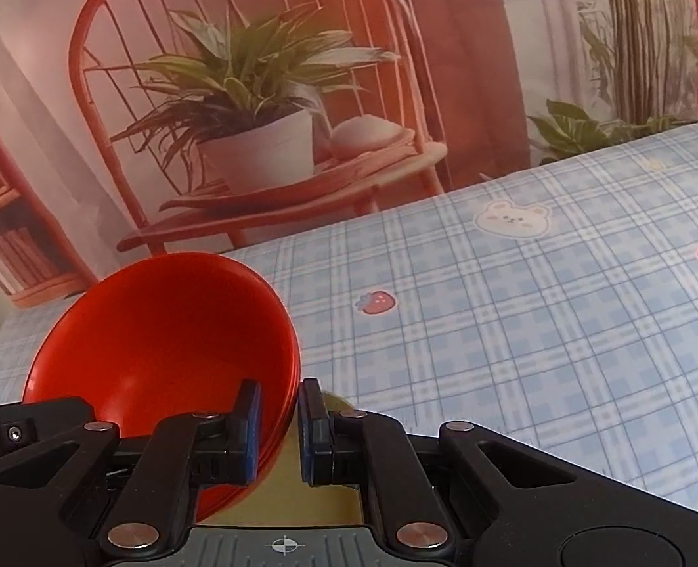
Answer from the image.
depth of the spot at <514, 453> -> The spot at <514, 453> sits about 81 mm away.
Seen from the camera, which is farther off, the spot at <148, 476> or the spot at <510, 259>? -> Looks like the spot at <510, 259>.
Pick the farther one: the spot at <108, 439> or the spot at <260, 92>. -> The spot at <260, 92> is further.
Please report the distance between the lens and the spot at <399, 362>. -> Depth: 323 mm.
